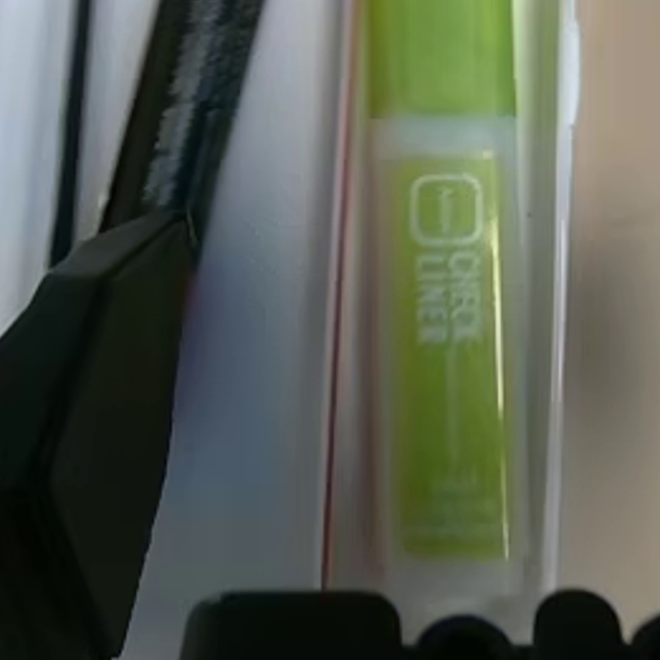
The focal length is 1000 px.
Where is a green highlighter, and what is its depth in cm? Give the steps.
Position in the image: (443, 236)
Opposite edges: (372, 266), (516, 263)
Apparent size = √((516 − 372)² + (266 − 263)²) = 144 px
True size ≈ 2.4 cm
Depth = focal length × true size / apparent size = 1000 × 2.4 / 144 = 16.7 cm
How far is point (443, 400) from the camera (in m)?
0.160
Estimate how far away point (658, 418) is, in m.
0.173
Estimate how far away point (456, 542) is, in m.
0.158
